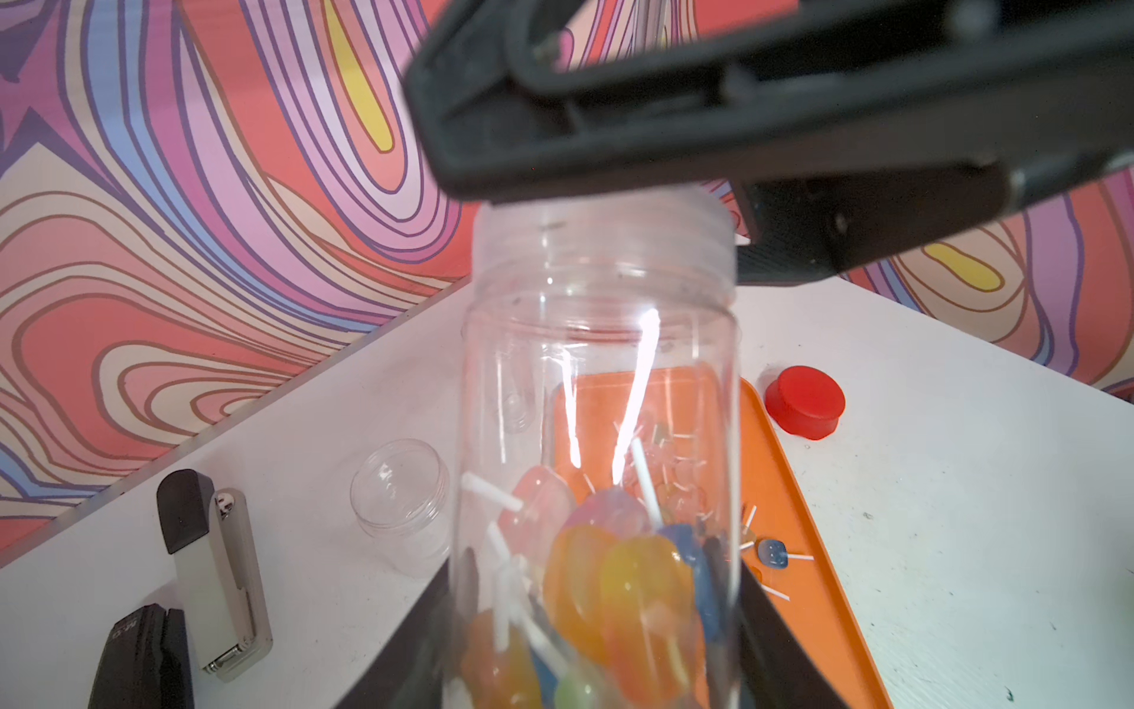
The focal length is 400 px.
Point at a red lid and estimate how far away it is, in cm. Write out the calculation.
Position in the image: (805, 400)
Endpoints: (782, 427), (831, 378)
Apparent size = sqrt((831 - 782)^2 + (427 - 378)^2) = 69 px
Actual size: about 7.2 cm
Distance from the camera = focal length * actual size / apparent size = 400 * 7.2 / 69 = 41.7 cm
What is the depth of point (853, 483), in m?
0.37
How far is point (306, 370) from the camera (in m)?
0.49
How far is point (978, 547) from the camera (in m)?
0.34
